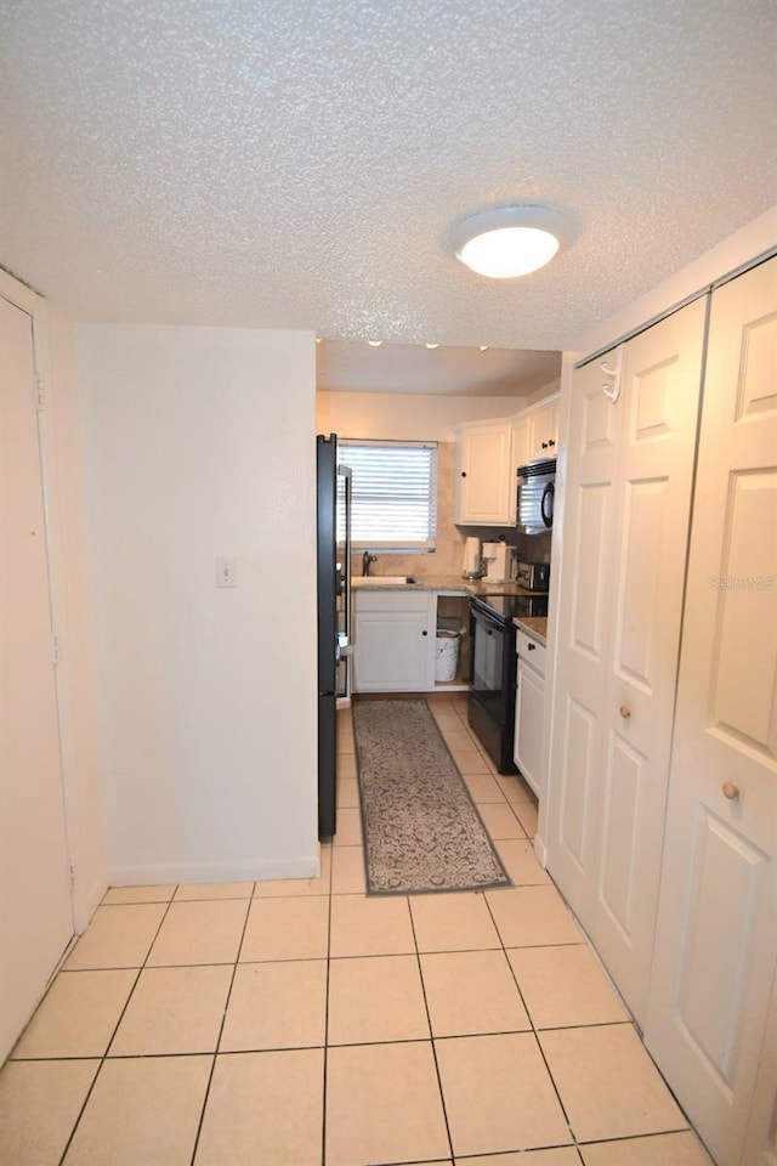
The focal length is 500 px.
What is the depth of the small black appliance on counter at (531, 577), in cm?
345.1
